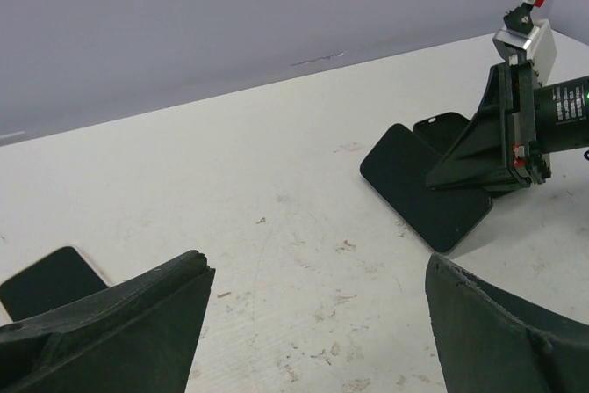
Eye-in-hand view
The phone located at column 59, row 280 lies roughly 31.0 cm from the fingertips.
